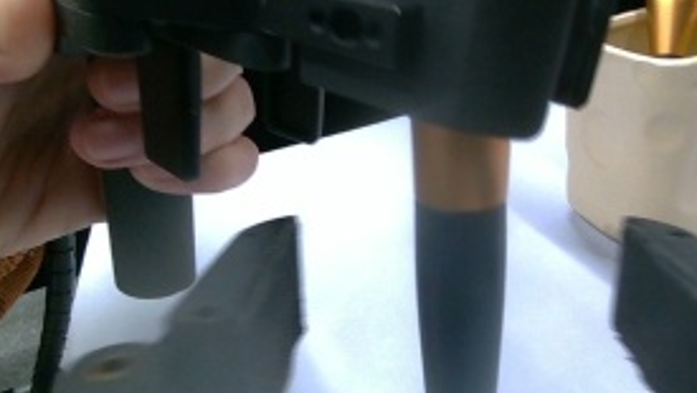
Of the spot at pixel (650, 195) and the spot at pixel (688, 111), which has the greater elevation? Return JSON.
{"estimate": "spot at pixel (688, 111)"}
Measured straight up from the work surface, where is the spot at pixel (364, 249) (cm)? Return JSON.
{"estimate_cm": 0.0}
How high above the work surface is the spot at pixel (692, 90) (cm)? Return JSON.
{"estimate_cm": 9.4}
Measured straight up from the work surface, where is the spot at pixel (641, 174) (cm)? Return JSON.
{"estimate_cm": 5.3}
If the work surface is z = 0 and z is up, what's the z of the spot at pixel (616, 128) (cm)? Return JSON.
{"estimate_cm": 7.2}
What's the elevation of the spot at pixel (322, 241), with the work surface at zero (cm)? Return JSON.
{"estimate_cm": 0.0}
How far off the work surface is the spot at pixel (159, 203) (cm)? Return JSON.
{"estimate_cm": 11.8}
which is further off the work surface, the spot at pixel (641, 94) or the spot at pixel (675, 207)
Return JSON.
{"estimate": "spot at pixel (641, 94)"}
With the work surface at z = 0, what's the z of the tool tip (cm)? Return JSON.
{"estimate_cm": 12.3}
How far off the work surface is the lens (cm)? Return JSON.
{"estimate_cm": 18.9}
